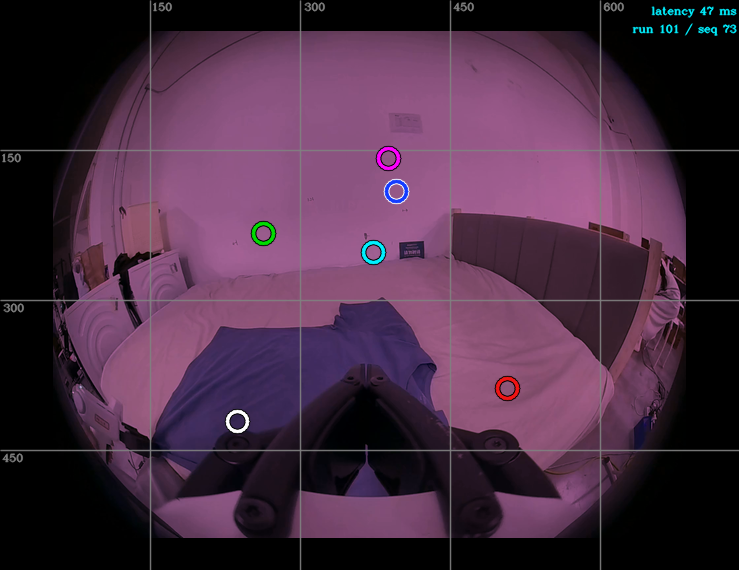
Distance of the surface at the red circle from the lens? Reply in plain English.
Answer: Somewhere near 0.267m.
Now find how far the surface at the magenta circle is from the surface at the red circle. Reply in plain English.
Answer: It comes to 1.273m.
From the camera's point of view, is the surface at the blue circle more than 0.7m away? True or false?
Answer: True.
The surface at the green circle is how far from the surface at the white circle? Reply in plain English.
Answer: Close to 1.197m.
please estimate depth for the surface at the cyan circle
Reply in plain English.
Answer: Depth: 1.236m.
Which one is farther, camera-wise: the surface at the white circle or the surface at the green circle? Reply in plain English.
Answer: That would be the surface at the green circle.
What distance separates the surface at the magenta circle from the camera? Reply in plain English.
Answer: Close to 1.024m.
